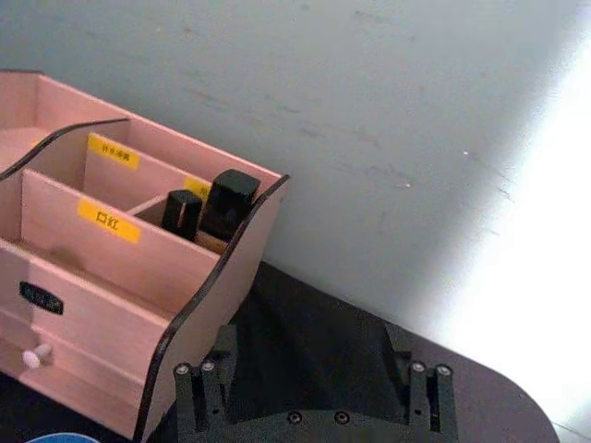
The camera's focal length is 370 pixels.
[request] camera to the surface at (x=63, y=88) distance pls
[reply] 354 millimetres
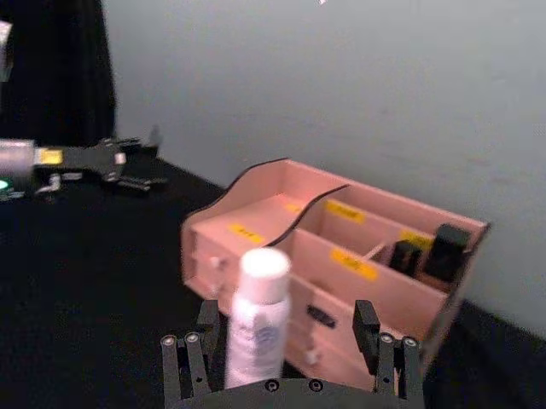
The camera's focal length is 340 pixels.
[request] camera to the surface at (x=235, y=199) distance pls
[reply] 444 millimetres
